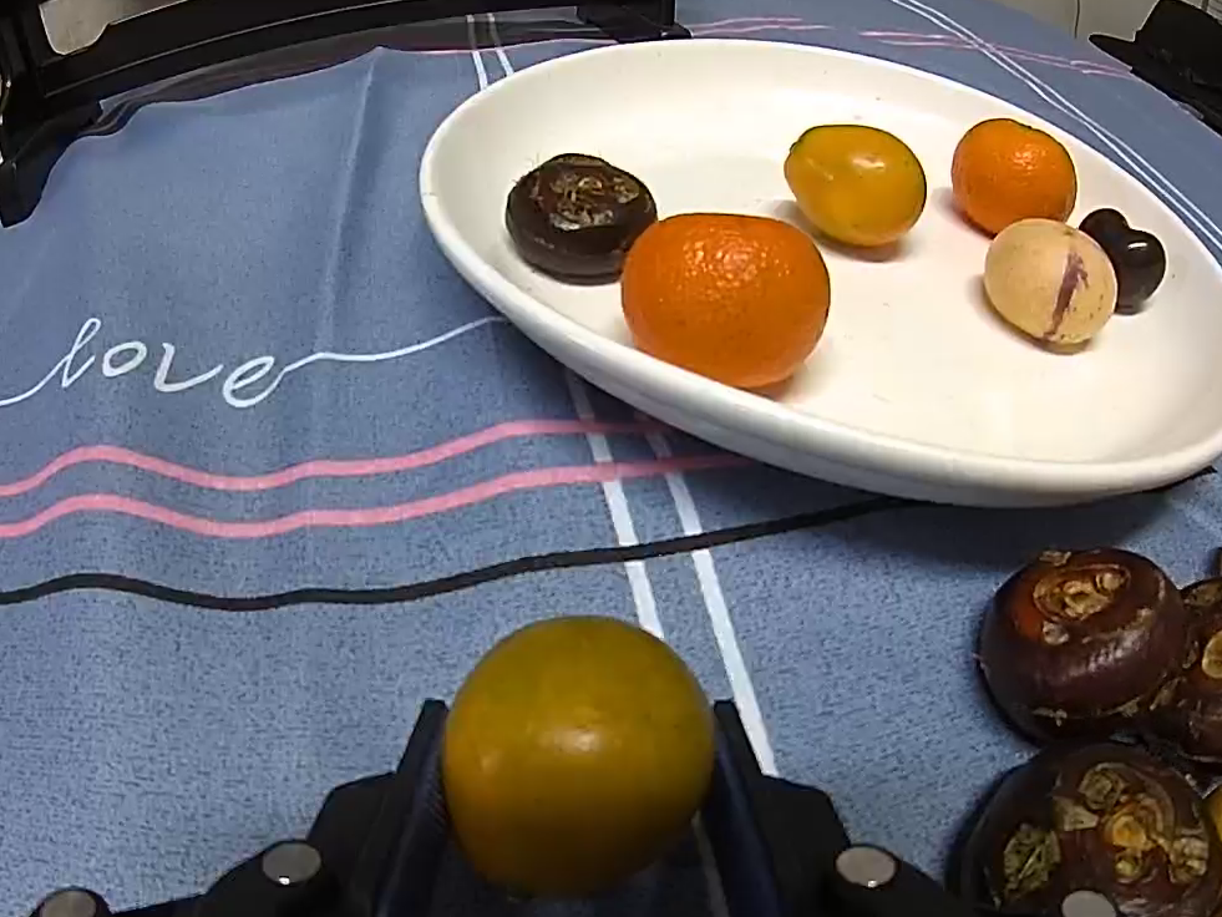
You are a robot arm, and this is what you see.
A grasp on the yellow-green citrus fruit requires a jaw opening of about 0.037 m.
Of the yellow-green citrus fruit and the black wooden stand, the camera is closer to the yellow-green citrus fruit.
